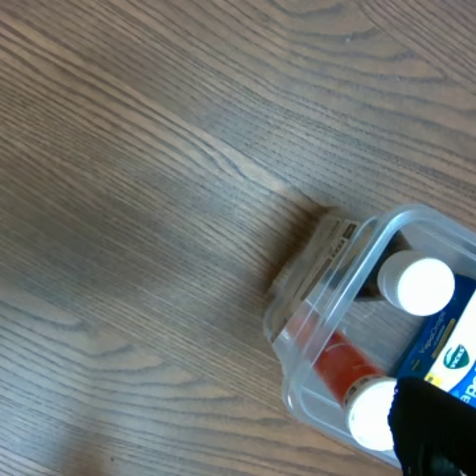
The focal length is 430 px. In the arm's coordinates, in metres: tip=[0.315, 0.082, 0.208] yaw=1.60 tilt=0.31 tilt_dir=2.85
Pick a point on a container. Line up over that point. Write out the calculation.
Container: pixel (319, 282)
Spot straight below the gripper: (152, 237)
Offset right in the image ~ 0.095 m
Offset up in the image ~ -0.016 m
Image right, in the arm's axes = (cos(yaw), sin(yaw)) = (cos(1.60), sin(1.60)) = (-0.029, 1.000)
Image up, in the arm's axes = (-sin(yaw), cos(yaw)) = (-1.000, -0.029)
Move = offset right * image right + offset up * image up = 0.095 * (-0.029, 1.000) + (-0.016) * (-1.000, -0.029) = (0.013, 0.095) m
Goal = tip + move = (0.315, 0.082) + (0.013, 0.095) = (0.328, 0.177) m
Distance to move = sqrt(0.013**2 + 0.095**2) = 0.096 m
Lined up before moving (within 0.02 m)? 0.096 >= 0.02, so no
